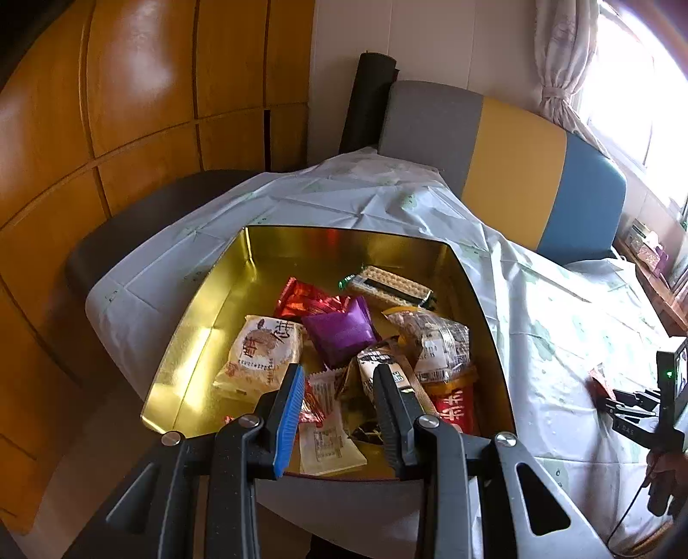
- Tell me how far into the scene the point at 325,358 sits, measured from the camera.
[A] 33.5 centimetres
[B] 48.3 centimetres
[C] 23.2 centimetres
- C
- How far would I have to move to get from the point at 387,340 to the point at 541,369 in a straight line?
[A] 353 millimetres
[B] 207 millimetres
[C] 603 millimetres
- B
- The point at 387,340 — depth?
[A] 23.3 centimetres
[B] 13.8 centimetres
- A
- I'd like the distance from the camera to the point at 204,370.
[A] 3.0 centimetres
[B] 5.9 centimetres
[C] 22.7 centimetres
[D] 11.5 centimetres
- C
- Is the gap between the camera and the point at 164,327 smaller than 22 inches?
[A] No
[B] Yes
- B
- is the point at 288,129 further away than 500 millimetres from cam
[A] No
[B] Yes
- B
